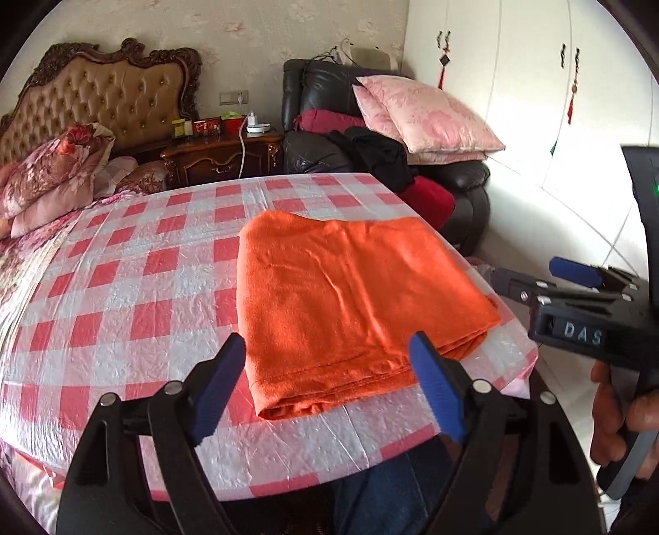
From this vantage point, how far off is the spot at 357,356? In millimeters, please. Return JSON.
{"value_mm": 213}

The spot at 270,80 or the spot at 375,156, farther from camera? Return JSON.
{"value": "spot at 270,80"}

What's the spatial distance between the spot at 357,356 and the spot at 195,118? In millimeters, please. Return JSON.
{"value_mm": 1539}

